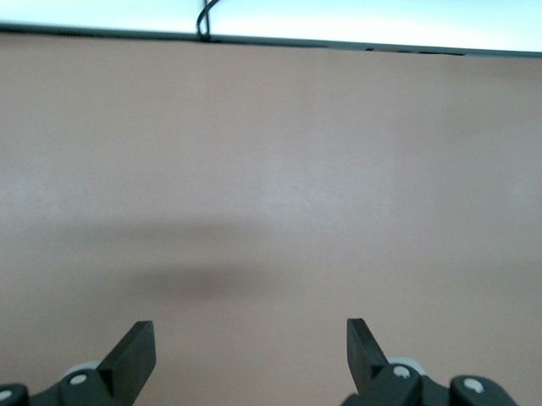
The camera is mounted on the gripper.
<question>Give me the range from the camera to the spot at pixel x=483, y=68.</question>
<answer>About 515 mm.</answer>
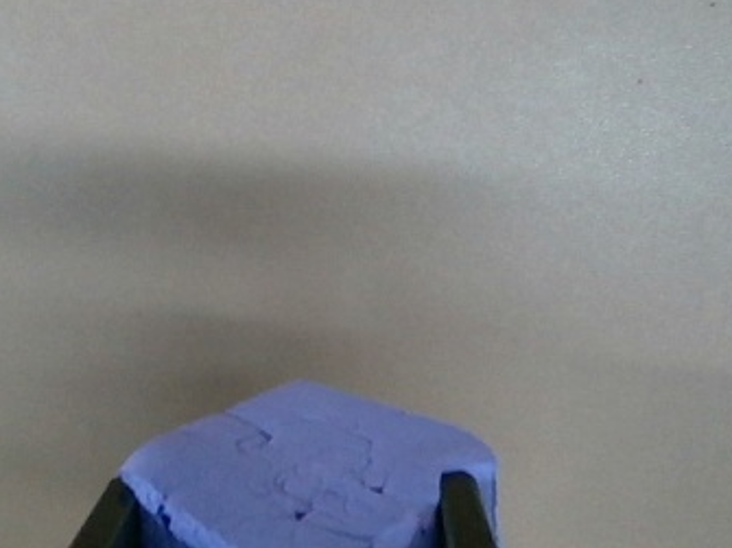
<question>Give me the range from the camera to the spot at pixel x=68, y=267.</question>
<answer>About 323 mm.</answer>
